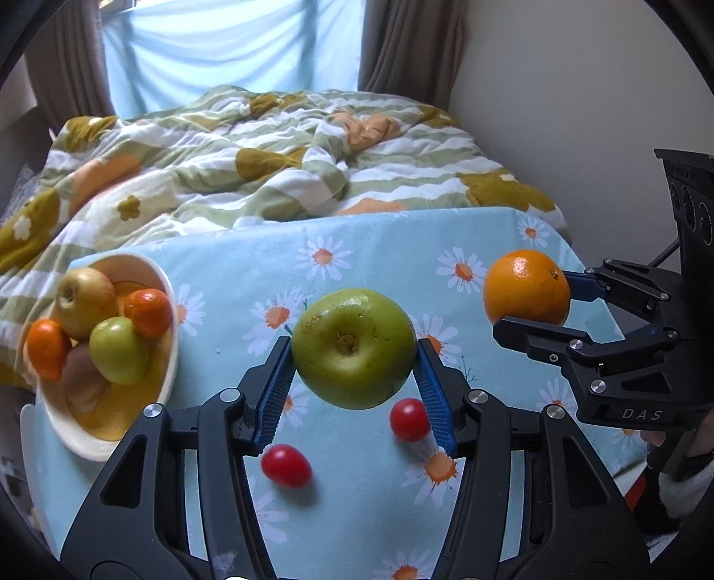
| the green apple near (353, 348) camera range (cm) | 9.7 |
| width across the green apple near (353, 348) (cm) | 4.7 |
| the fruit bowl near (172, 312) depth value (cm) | 17.4 |
